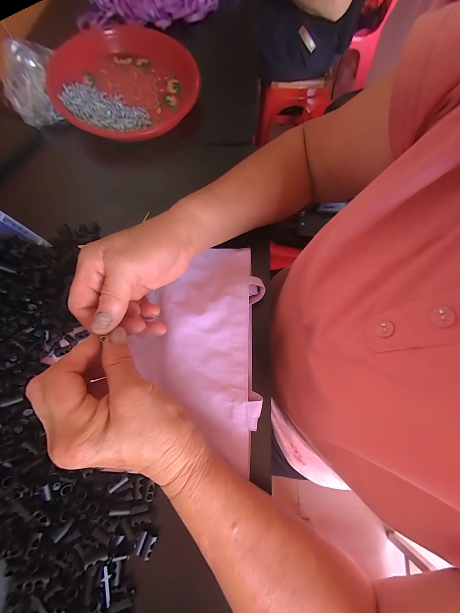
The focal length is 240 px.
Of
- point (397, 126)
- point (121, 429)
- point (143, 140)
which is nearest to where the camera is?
point (121, 429)

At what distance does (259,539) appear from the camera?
17.0 centimetres

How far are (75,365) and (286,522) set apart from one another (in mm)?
203

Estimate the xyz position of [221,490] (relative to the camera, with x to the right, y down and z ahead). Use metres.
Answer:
(-0.007, 0.137, 0.175)

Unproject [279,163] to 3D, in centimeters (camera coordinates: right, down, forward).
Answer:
(5.7, -16.3, 26.9)

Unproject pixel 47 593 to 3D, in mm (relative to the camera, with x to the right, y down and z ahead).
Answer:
(-153, 242, 199)

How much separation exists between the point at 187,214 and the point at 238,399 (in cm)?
19.0

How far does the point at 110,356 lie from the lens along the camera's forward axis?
185 millimetres

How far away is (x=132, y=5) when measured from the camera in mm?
445

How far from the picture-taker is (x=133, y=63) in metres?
0.41

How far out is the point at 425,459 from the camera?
0.14 m

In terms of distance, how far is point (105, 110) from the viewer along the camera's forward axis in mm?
374

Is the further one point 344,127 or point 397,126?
point 344,127

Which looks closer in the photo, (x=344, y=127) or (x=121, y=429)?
(x=121, y=429)

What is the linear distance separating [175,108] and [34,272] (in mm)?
363

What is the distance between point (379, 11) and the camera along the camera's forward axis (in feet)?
4.03

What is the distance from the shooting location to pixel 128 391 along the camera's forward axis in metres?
0.16

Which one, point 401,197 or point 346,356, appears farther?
point 346,356

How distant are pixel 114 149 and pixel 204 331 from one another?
0.34 metres

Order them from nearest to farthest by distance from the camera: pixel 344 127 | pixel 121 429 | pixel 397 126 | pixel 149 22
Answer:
pixel 121 429, pixel 397 126, pixel 344 127, pixel 149 22

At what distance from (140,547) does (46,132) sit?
60.8cm

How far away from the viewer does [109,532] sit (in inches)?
8.24

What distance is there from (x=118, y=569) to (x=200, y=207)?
1.109 ft
